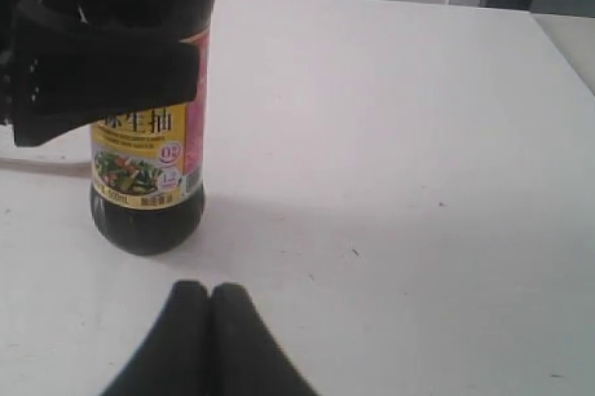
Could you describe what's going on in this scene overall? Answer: A dark sauce bottle with a colourful label stands at the left of a white surface marked with a few small dark specks. A black mechanical part reaches across the bottle from the upper left, and two dark gripper fingers poke in from the bottom edge. The rest of the surface is mostly empty.
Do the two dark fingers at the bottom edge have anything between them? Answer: No, they look closed together with nothing between them.
Determine the left-right offset of the bottle at (153, 157) from the fingertips. Report lengths in cm. Answer in JSON. Positive means right. Answer: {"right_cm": -2.4}
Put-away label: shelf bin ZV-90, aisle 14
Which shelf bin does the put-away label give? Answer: Shelf bin ZV-90
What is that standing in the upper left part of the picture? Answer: It is a dark bottle of soy sauce with a yellow and pink label.
